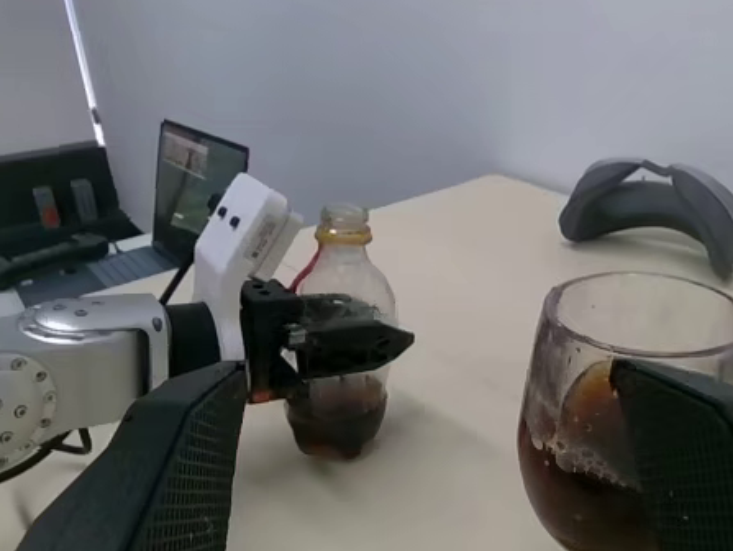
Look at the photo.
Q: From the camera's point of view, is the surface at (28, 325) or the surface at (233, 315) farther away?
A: the surface at (233, 315)
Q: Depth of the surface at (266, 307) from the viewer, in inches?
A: roughly 12.5 in
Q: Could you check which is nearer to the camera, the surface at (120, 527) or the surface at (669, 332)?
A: the surface at (120, 527)
